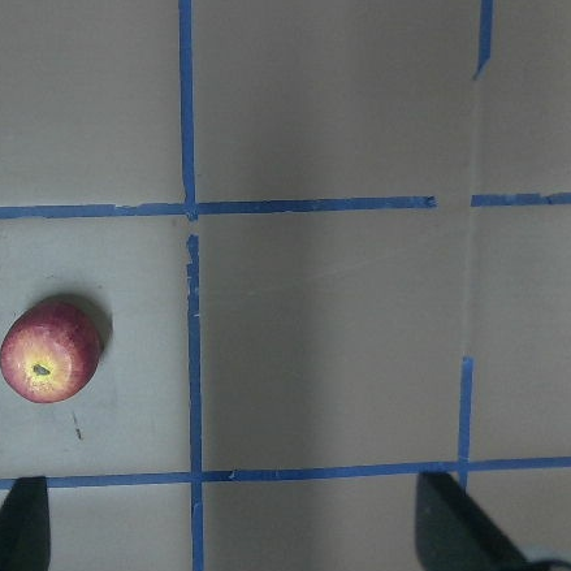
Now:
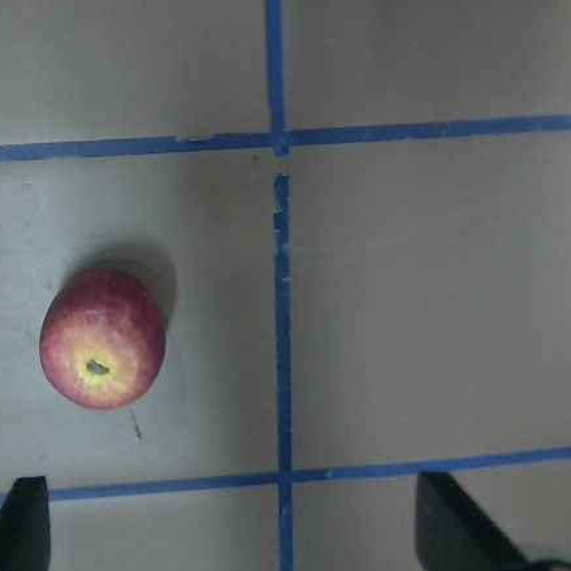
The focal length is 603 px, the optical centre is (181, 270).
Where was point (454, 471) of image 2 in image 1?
[336, 479]
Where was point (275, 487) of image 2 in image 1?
[188, 485]
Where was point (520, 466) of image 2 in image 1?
[391, 477]
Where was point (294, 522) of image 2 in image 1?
[206, 517]
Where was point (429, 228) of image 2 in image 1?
[306, 279]
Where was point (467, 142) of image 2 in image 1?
[331, 216]
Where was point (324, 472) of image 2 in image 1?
[228, 474]
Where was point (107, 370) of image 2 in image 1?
[48, 371]
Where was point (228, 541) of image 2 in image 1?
[151, 532]
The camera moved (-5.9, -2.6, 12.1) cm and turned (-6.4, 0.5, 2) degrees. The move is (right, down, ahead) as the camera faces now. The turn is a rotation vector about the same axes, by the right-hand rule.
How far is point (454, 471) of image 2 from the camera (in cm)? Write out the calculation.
In image 1: (336, 479)
Lens distortion: small
Corrected for the turn = (336, 479) rotated by (6.4, -0.5, -2) degrees = (332, 401)
Shift in x = 332 - 454 = -122 px
Pixels from centre = 332 - 181 = 151 px
Depth = (focal length * move right - pixels from centre * move ahead) / shift = (603 * (-5.9) - 151 * 12.1) / (-122) = (-3557.7 - 1827.1) / (-122) = -5384.8 / (-122) = 44.1 cm
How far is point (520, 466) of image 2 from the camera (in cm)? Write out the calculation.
In image 1: (391, 477)
Lens distortion: small
Corrected for the turn = (391, 477) rotated by (6.4, -0.5, -2) degrees = (385, 397)
Shift in x = 385 - 520 = -135 px
Pixels from centre = 385 - 181 = 204 px
Depth = (focal length * move right - pixels from centre * move ahead) / shift = (603 * (-5.9) - 204 * 12.1) / (-135) = (-3557.7 - 2468.4) / (-135) = -6026.1 / (-135) = 44.6 cm
